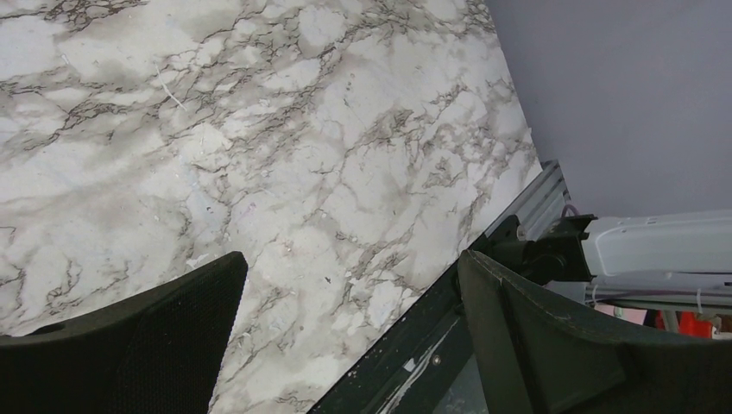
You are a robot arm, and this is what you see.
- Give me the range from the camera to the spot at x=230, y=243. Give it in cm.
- 32.0 centimeters
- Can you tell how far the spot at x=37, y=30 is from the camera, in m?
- 0.251 meters
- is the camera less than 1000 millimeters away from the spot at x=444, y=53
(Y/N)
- Y
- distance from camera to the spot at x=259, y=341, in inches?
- 12.9 inches
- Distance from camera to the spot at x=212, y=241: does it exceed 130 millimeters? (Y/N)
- Y
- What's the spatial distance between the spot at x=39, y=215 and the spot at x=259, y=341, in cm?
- 18.4 centimeters
